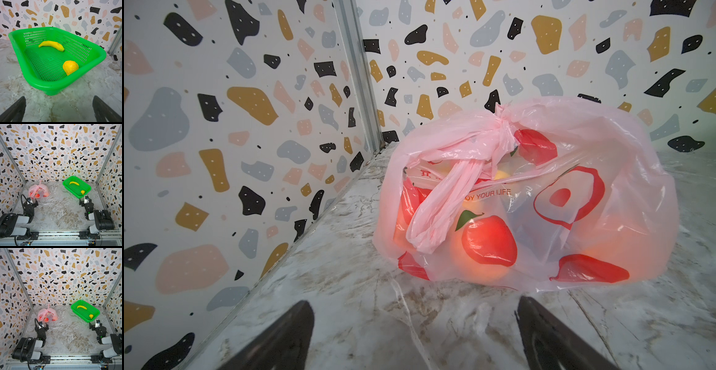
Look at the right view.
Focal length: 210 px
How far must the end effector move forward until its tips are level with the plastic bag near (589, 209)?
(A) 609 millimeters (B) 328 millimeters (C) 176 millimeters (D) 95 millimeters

(D) 95 millimeters

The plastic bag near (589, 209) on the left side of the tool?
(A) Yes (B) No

(B) No

